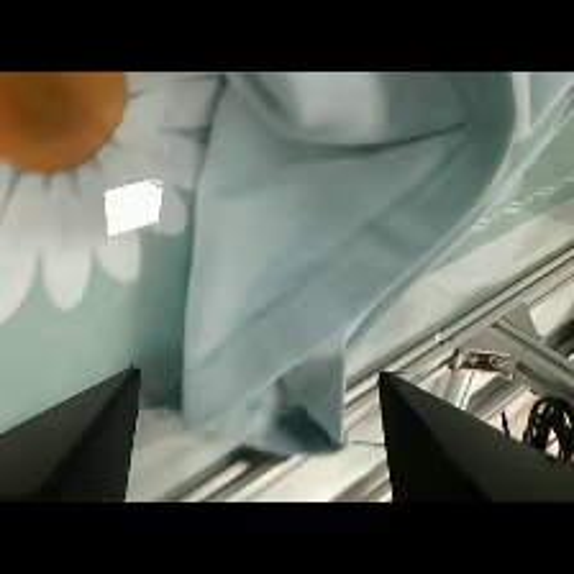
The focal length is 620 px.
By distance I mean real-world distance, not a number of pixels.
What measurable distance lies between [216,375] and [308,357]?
0.057m

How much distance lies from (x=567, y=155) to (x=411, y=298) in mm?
144

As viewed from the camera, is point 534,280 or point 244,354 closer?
point 244,354

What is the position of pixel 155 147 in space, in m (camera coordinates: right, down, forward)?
(-0.033, -0.044, 0.180)

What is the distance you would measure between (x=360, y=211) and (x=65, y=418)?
19.3cm

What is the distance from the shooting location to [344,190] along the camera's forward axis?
24.9 cm

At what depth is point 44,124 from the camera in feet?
0.508

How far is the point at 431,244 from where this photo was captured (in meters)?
0.315

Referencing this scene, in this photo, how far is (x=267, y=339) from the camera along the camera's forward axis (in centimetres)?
26.6

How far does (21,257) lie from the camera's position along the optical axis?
0.560 feet

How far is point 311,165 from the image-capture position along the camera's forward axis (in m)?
0.228

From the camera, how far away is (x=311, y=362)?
0.299 meters

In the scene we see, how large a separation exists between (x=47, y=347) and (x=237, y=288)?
75 millimetres

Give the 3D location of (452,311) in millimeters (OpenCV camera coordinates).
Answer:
(114, 9, 380)

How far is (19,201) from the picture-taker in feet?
0.530

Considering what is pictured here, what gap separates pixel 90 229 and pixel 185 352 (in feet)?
0.239

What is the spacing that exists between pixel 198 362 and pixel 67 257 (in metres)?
0.081

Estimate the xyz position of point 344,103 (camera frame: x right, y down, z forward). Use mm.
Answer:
(28, -70, 223)

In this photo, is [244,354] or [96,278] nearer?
[96,278]

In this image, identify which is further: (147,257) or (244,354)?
(244,354)

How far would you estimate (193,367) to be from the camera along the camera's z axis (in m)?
0.244

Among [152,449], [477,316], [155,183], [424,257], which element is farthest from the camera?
[477,316]

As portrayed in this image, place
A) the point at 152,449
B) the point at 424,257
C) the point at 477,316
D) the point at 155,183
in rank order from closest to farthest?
the point at 155,183
the point at 152,449
the point at 424,257
the point at 477,316
